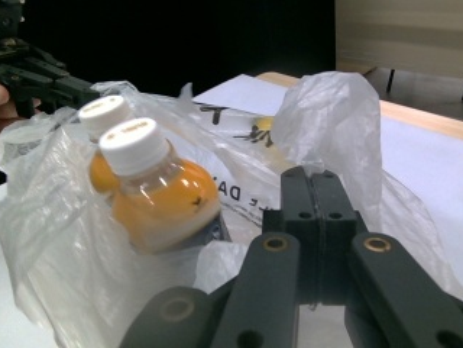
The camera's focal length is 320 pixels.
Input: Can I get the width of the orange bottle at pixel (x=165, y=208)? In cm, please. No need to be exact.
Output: 5 centimetres.
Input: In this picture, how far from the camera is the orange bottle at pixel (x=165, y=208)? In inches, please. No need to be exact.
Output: 6 inches.
